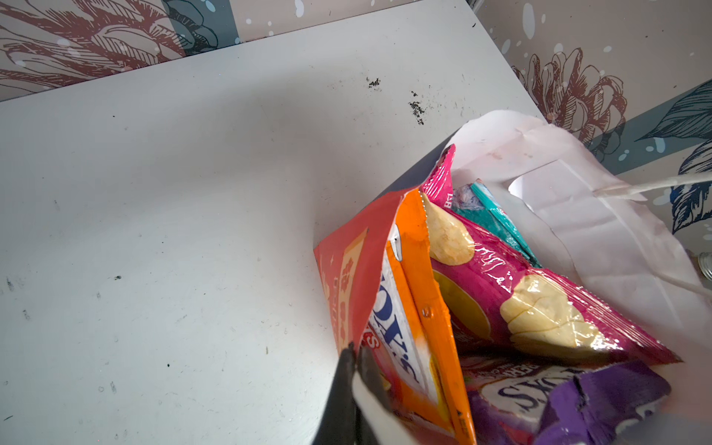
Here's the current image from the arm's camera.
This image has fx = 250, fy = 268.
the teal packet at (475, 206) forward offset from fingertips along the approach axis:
10.4 cm.
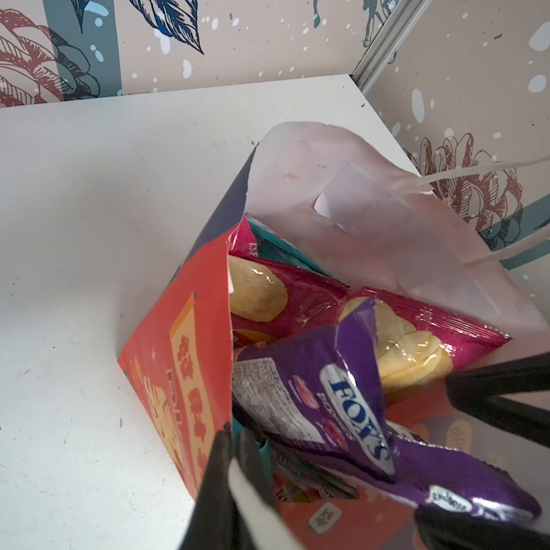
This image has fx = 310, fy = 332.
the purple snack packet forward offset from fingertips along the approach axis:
3.9 cm.
